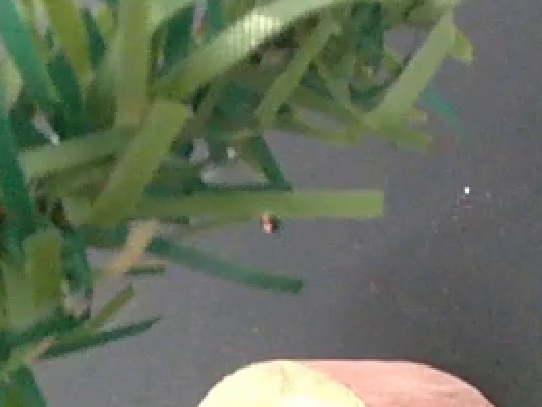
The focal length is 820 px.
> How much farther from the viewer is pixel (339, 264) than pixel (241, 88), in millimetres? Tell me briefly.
The distance from the camera to pixel (339, 264) exceeds that to pixel (241, 88) by 156 mm.
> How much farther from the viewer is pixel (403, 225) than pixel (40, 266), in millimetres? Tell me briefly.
The distance from the camera to pixel (403, 225) exceeds that to pixel (40, 266) by 156 mm.
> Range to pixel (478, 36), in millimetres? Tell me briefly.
The camera is separated from pixel (478, 36) by 232 mm.
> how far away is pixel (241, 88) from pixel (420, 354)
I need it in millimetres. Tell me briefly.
Taking depth into account, pixel (420, 354) and pixel (241, 88) are 146 mm apart.
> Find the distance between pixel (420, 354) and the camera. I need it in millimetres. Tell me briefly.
In camera coordinates, pixel (420, 354) has a depth of 228 mm.
